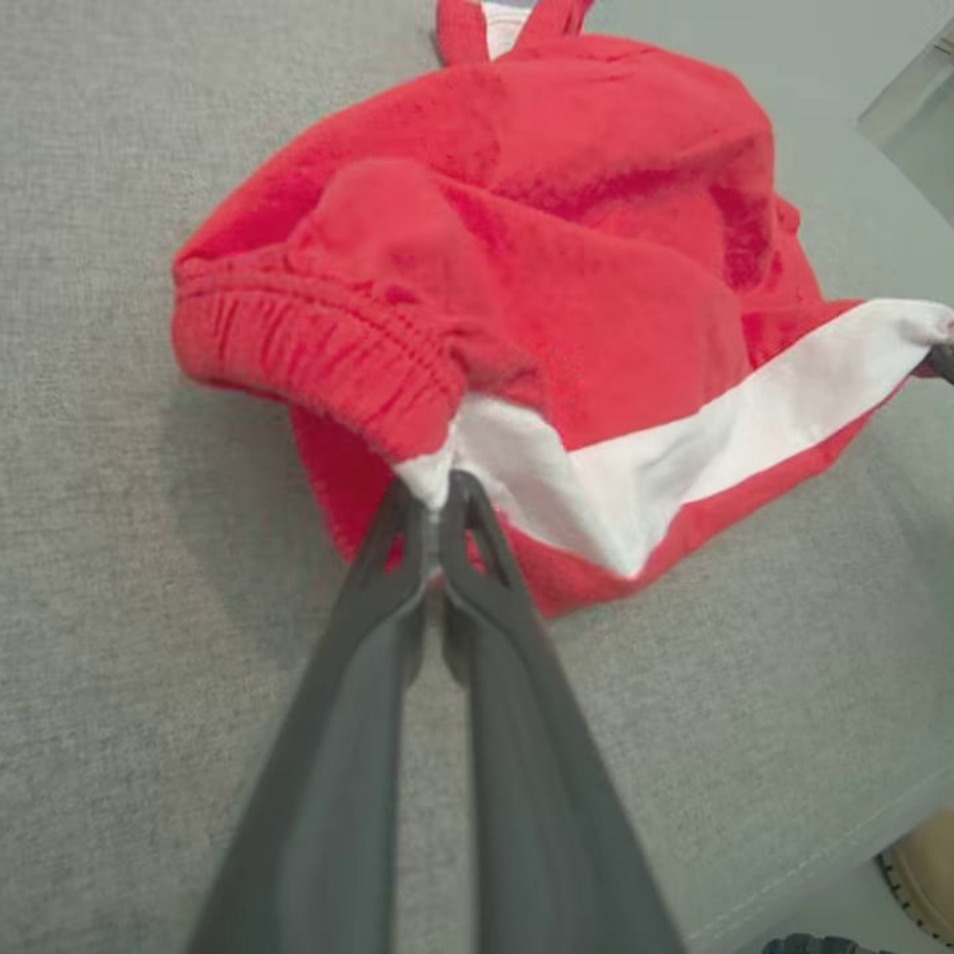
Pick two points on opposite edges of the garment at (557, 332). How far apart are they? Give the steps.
Physical size ≈ 17.0 cm
Endpoints: (352, 109), (732, 522)
Apparent size = √((732 - 352)² + (522 - 109)²) = 561 px
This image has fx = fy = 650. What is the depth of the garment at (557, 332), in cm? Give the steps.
Distance from the camera = focal length · physical size / apparent size = 650 · 17.0 / 561 = 19.7 cm
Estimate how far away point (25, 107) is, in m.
0.19
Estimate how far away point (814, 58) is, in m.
0.92
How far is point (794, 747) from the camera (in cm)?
20.3
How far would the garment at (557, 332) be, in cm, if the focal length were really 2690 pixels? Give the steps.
Distance from the camera = focal length · physical size / apparent size = 2690 · 17.0 / 561 = 81.5 cm
